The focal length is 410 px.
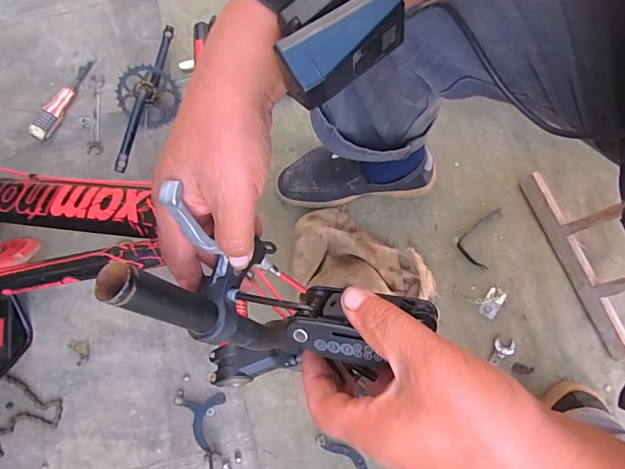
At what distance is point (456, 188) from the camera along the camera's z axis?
2.364 ft

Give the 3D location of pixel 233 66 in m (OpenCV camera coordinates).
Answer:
(-0.043, -0.091, 0.223)

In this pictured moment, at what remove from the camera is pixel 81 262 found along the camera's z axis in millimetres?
539

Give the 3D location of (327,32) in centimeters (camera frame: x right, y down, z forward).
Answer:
(0.8, -10.0, 20.5)

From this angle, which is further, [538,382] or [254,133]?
[538,382]

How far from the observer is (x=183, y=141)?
0.231 meters

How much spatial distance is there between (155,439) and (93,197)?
1.268 ft

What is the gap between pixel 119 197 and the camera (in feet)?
1.911

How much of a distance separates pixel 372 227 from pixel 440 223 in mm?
115

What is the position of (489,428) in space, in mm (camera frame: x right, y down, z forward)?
(81, 89, 189)

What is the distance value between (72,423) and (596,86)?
0.808 metres

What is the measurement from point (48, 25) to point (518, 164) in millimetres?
939

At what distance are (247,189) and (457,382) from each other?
149mm

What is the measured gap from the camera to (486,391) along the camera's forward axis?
0.194m

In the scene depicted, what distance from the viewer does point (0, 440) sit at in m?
0.651

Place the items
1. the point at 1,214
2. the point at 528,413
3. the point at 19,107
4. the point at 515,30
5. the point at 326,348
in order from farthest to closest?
the point at 19,107 → the point at 1,214 → the point at 515,30 → the point at 326,348 → the point at 528,413

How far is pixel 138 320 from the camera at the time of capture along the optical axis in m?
0.695

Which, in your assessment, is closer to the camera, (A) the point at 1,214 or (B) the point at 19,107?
(A) the point at 1,214

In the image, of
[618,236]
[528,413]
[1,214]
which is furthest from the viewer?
[618,236]

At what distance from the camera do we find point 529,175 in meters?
0.720

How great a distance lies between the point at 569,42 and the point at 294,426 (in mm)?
607

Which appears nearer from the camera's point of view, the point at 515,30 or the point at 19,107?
the point at 515,30

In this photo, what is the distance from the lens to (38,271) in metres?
0.542
